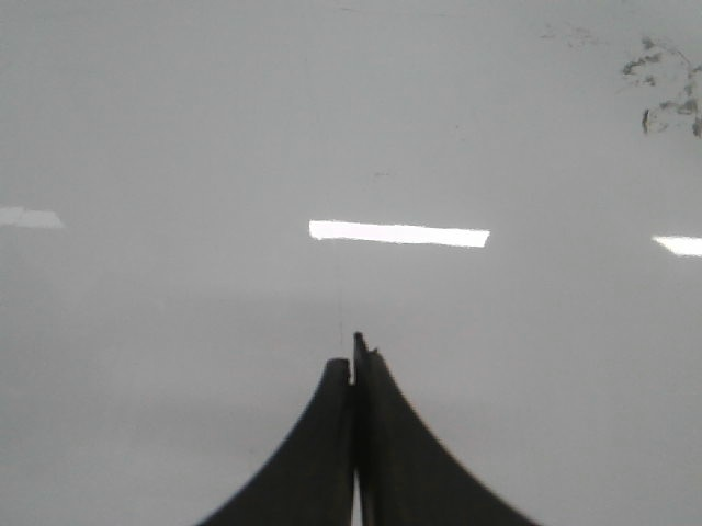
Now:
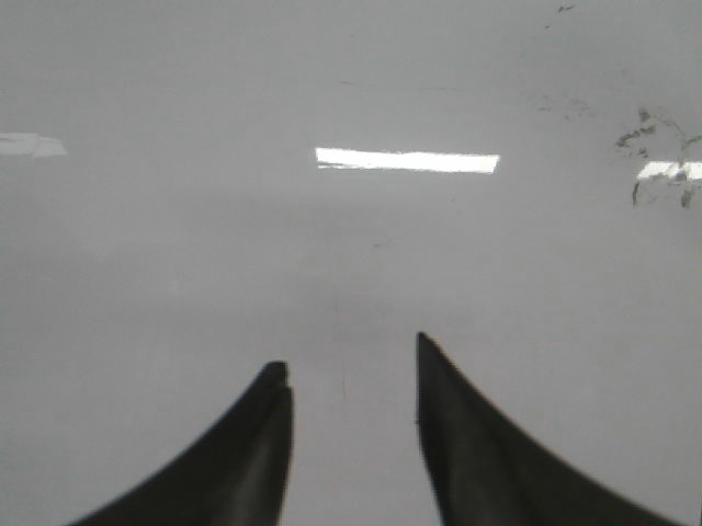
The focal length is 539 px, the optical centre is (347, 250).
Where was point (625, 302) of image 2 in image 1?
[644, 238]
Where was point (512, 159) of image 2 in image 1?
[517, 86]
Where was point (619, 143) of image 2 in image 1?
[624, 70]
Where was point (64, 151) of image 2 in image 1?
[53, 78]
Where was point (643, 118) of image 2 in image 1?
[647, 46]
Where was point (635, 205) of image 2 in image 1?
[646, 133]
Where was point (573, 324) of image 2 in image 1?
[589, 263]
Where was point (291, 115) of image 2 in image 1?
[289, 42]
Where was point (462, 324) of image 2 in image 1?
[470, 263]
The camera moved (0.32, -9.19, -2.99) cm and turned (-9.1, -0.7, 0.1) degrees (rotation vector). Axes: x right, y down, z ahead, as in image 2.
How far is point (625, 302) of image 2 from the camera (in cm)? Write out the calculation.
Same point in image 1: (644, 238)
Lens distortion: small
Corrected for the turn = (644, 238) rotated by (9.1, 0.7, -0.1) degrees = (658, 150)
Disparity in y = 150 - 302 = -152 px
Pixels from centre = 150 - 250 = -100 px
Depth = (focal length * move down - pixels from centre * move ahead) / disparity = (539 * (-9.19) - (-100) * (-2.99)) / (-152) = (-4953.41 - 299) / (-152) = -5252.41 / (-152) = 34.6 cm
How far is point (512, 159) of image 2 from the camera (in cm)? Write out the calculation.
Same point in image 1: (517, 86)
Lens distortion: small
Corrected for the turn = (517, 86) rotated by (9.1, 0.7, -0.1) degrees = (535, -14)
Disparity in y = -14 - 159 = -173 px
Pixels from centre = -14 - 250 = -264 px
Depth = (focal length * move down - pixels from centre * move ahead) / disparity = (539 * (-9.19) - (-264) * (-2.99)) / (-173) = (-4953.41 - 789.36) / (-173) = -5742.77 / (-173) = 33.2 cm
